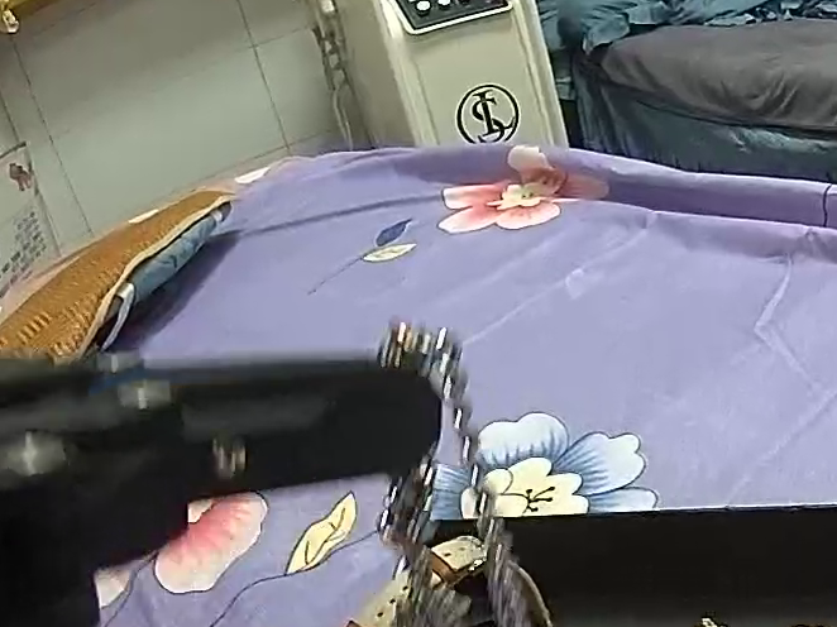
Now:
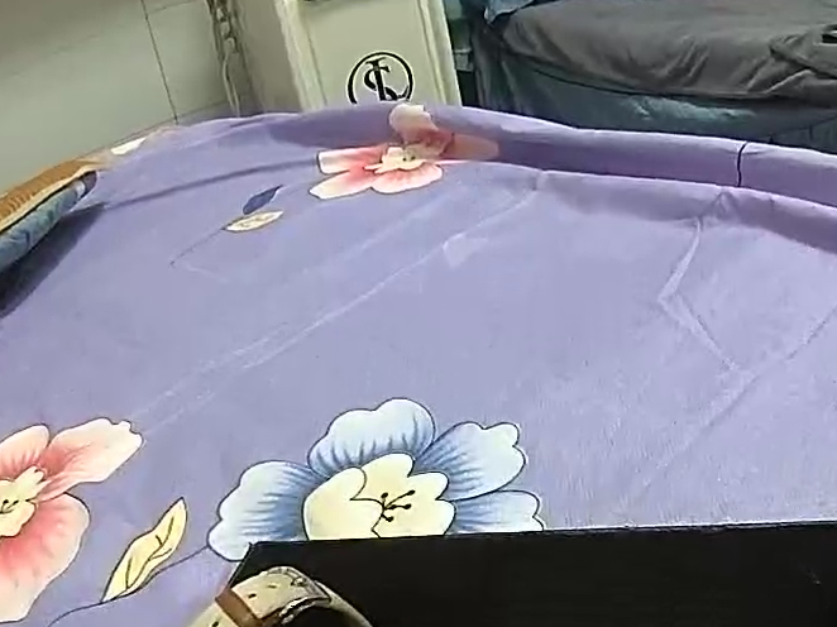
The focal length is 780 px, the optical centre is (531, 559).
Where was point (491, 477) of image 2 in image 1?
[617, 476]
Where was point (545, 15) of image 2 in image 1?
[641, 46]
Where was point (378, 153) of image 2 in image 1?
[498, 190]
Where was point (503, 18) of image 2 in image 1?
[602, 49]
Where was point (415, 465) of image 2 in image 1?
[553, 467]
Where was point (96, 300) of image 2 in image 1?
[246, 321]
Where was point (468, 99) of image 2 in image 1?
[572, 129]
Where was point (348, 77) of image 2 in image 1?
[456, 109]
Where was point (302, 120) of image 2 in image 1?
[423, 156]
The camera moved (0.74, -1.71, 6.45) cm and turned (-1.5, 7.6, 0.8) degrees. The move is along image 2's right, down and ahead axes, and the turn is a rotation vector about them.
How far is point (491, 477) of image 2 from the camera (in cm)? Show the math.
In image 1: (617, 476)
Lens distortion: small
Corrected for the turn = (617, 476) rotated by (1.5, -7.6, -0.8) degrees = (512, 455)
Disparity in y = 455 - 477 = -22 px
Pixels from centre = 455 - 559 = -104 px
Depth = (focal length · move down - pixels from centre · move ahead) / disparity = (780 · (-1.71) - (-104) · 6.45) / (-22) = (-1333.8 - (-670.8)) / (-22) = -663 / (-22) = 30.1 cm
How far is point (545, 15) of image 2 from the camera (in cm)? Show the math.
In image 1: (641, 46)
Lens distortion: too large to triangulate
Depth ≈ 135.4 cm
